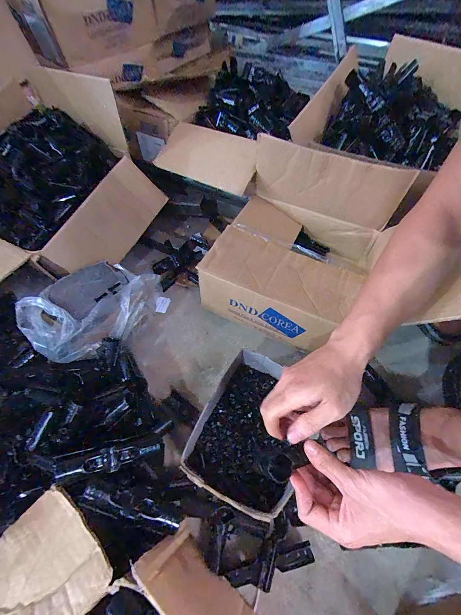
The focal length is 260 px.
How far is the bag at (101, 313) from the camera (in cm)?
56.2
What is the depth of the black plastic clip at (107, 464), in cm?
36.8
